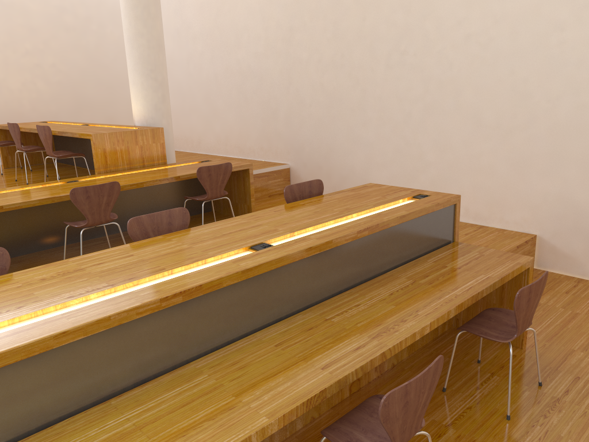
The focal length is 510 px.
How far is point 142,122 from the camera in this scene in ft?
18.7

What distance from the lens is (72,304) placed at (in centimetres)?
193

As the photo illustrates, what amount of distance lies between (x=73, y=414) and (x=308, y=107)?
16.3ft

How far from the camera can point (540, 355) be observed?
124 inches

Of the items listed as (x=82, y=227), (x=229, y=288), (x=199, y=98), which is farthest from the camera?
(x=199, y=98)

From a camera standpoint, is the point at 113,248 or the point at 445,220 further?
the point at 445,220

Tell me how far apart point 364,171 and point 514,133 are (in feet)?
5.66

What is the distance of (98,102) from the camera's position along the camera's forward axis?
8.42 meters

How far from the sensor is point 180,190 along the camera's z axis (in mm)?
5503

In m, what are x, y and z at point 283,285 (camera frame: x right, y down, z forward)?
(-0.05, 0.30, 2.39)

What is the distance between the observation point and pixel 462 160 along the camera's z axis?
4.89 m

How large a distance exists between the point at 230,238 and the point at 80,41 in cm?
690

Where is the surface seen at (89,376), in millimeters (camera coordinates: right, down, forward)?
(-715, 540, 1778)

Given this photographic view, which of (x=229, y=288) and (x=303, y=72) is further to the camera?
(x=303, y=72)

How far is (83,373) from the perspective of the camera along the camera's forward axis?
1761mm

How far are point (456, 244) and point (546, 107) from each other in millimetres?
1732

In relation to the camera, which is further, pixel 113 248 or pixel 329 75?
pixel 329 75

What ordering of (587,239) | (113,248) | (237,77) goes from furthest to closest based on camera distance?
1. (237,77)
2. (587,239)
3. (113,248)

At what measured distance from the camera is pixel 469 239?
4.45 m

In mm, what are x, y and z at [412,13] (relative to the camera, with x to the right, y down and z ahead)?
(1143, -2014, 4955)

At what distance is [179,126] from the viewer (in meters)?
8.33

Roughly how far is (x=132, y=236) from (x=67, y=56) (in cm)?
644

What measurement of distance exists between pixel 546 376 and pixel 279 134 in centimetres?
455
